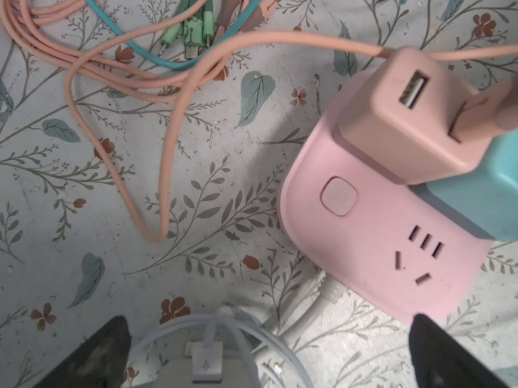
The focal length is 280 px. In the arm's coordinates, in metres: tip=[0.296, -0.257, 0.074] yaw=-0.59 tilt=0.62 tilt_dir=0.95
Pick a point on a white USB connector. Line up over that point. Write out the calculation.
White USB connector: at (206, 359)
Going straight down, the gripper lands at: (263, 287)
Gap right in the image ≈ -0.025 m
Gap up in the image ≈ -0.023 m
Image right, in the arm's axes = (cos(yaw), sin(yaw)) = (cos(-0.59), sin(-0.59)) = (0.831, -0.556)
Image up, in the arm's axes = (-sin(yaw), cos(yaw)) = (0.556, 0.831)
Move = gap right × image right + gap up × image up = -0.025 × (0.831, -0.556) + (-0.023) × (0.556, 0.831) = (-0.034, -0.005) m
Target = tip + move = (0.296, -0.257) + (-0.034, -0.005) = (0.262, -0.262) m
Distance to move = √((-0.034)² + (-0.005)²) = 0.034 m
Lined up before the move (within 0.02 m)? 0.034 ≥ 0.02, so no
